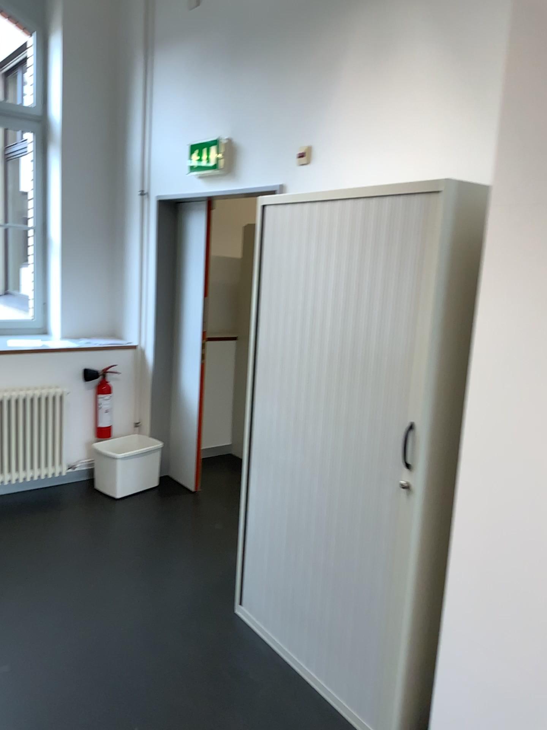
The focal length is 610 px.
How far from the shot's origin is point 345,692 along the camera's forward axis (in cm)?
222

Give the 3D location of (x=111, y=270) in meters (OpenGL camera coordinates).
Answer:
(-1.25, 0.67, -4.70)

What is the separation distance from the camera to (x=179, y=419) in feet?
14.0

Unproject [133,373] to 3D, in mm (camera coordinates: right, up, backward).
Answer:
(-1021, -122, -4473)

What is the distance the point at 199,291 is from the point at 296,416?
1.88 metres

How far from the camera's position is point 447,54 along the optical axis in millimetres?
2309

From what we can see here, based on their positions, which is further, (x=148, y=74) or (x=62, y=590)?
(x=148, y=74)

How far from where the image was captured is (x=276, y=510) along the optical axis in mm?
2539

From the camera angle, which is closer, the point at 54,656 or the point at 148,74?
the point at 54,656

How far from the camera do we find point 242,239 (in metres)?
4.71

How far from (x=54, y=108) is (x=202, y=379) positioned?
224 cm

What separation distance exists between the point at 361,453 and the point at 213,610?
1.26 m

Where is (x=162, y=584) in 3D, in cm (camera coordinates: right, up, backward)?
(-55, -113, -301)

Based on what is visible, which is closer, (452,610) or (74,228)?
(452,610)

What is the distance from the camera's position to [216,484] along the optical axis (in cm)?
441

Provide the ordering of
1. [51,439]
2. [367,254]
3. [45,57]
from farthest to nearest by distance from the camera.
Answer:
[45,57], [51,439], [367,254]

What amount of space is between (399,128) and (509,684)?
2027mm

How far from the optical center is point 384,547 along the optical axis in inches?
78.8

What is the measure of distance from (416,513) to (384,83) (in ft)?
5.79

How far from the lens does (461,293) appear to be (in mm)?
1832

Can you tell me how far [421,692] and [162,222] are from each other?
129 inches

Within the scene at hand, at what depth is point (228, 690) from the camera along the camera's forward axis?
2.31m

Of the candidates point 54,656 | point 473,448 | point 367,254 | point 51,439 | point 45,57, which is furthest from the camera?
point 45,57
